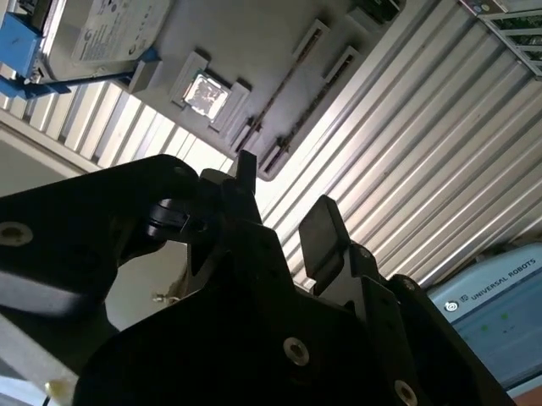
Prompt: please estimate depth for the spot at (84, 202)
Tell me briefly.
Response: 3.1 inches from the camera.

Prompt: Say the depth of the spot at (432, 286). Tell me briefly.
Response: Estimated at 17.2 inches.

Prompt: how far is the spot at (18, 65) from the spot at (432, 286) in real life
Tell me briefly.
Response: Best guess: 18.5 inches.

Prompt: Estimate the real-world distance between the spot at (83, 340) and the spot at (84, 202). Answer in a sentence.
Response: I'd say 1.3 inches.

Prompt: From the camera, how far is the spot at (83, 340)? Answer in a sentence.
Response: It's 2.5 inches away.

Prompt: Which sits closer to the camera, the spot at (311, 353) or the spot at (18, 65), in this frame? Answer in a sentence.
Response: The nearer one is the spot at (311, 353).

